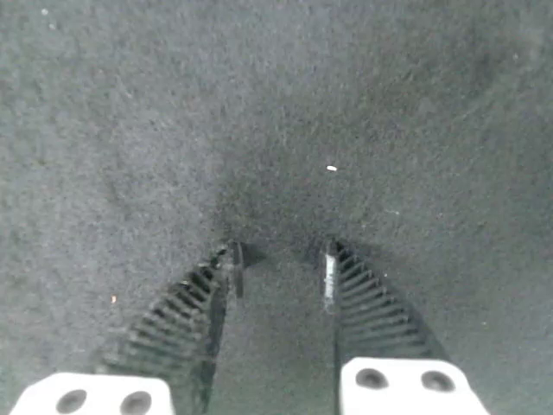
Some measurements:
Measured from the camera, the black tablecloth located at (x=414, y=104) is 10.7 centimetres away.
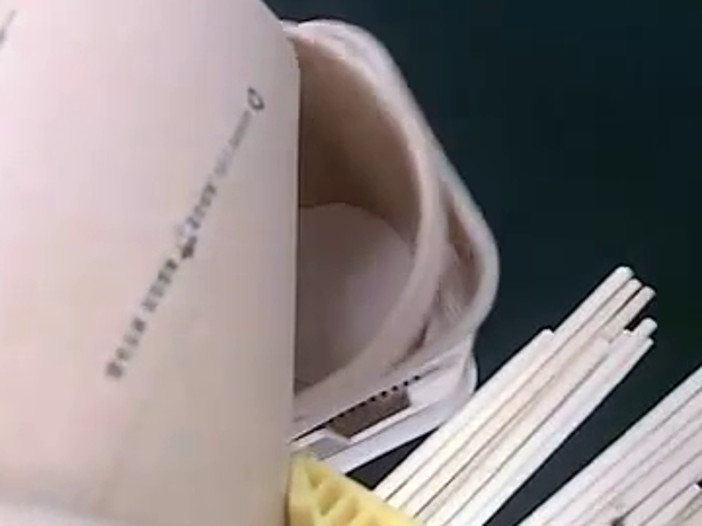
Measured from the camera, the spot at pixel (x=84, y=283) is 10.4 centimetres away.
